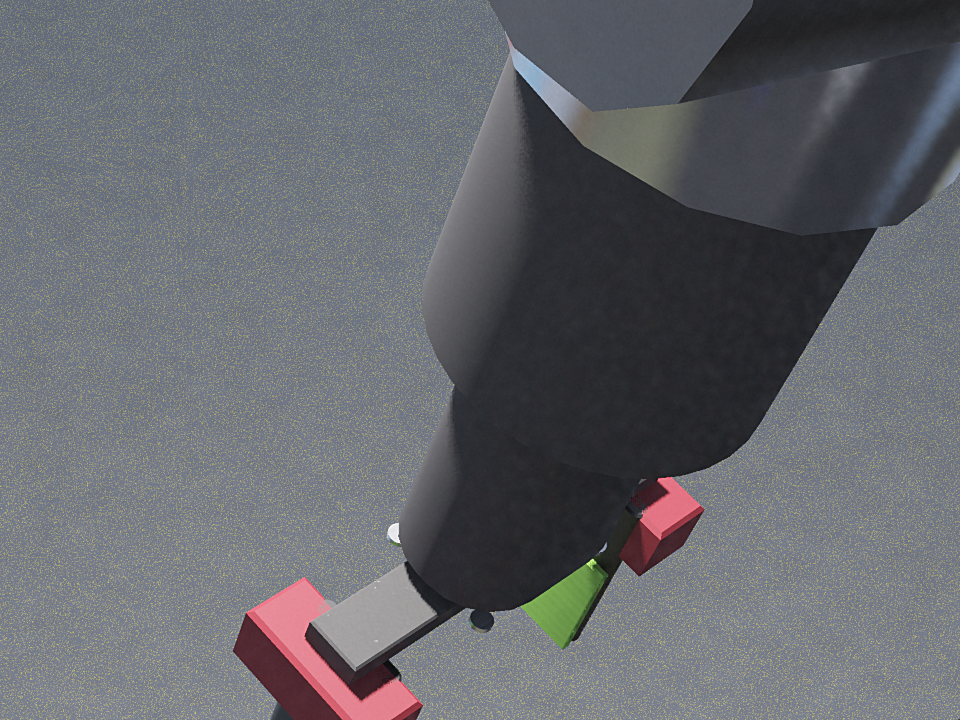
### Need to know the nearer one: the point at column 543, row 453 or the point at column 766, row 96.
the point at column 766, row 96

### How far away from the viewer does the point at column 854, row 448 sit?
approximately 253.3 cm

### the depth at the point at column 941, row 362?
approximately 270.4 cm

